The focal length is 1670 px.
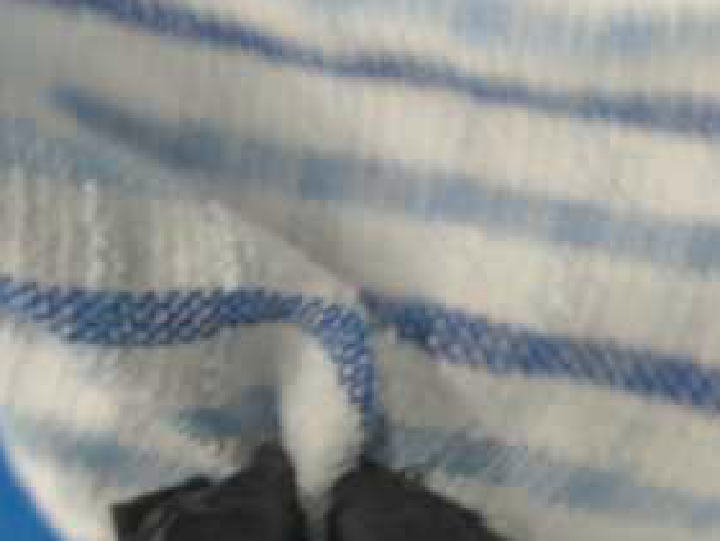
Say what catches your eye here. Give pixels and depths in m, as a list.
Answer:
- towel (580, 98): 0.169 m

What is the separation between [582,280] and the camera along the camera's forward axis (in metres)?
0.17

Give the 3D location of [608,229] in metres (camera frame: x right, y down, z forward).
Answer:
(0.025, -0.004, 0.167)

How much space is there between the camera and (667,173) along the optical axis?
6.61 inches

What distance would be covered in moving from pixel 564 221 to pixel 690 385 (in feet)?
0.07

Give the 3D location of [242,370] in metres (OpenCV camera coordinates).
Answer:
(-0.011, 0.010, 0.161)

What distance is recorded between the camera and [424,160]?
0.17 meters

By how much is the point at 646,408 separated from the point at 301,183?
41 mm

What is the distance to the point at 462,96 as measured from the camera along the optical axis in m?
0.17

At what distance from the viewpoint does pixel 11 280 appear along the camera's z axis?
0.16 metres

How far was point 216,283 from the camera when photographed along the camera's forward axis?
161mm

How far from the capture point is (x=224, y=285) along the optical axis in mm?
161

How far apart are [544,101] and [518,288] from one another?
0.02m

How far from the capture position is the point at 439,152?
0.17 meters

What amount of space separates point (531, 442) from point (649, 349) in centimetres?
1.5
